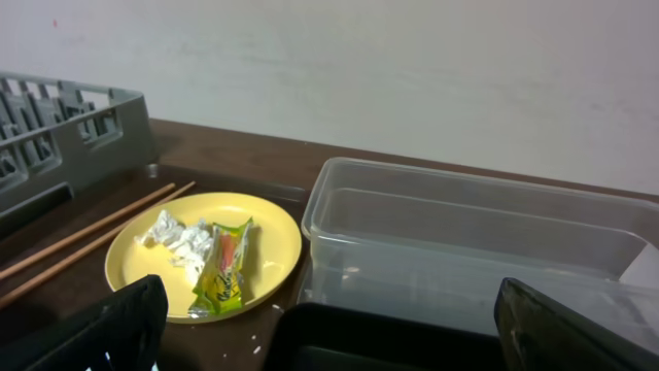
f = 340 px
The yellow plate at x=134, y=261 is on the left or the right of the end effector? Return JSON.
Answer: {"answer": "left"}
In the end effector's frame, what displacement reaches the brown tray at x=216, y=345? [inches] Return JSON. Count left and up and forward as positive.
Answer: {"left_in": 3.4, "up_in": -6.0, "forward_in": 4.4}
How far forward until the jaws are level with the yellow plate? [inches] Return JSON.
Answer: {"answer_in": 7.6}
